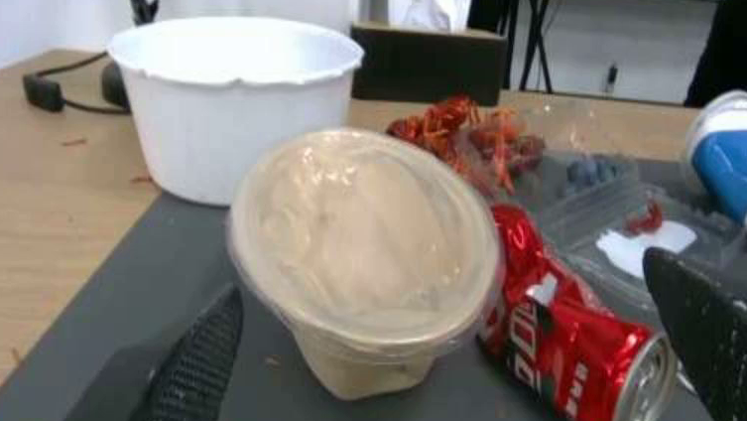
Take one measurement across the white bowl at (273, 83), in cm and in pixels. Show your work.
True span ≈ 20.6 cm
Edges: (137, 130), (362, 53)
Apparent span = √((362 − 137)² + (130 − 53)²) = 238 px
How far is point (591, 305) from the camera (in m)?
0.274
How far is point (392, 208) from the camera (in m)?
0.323
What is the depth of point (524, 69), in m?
2.474
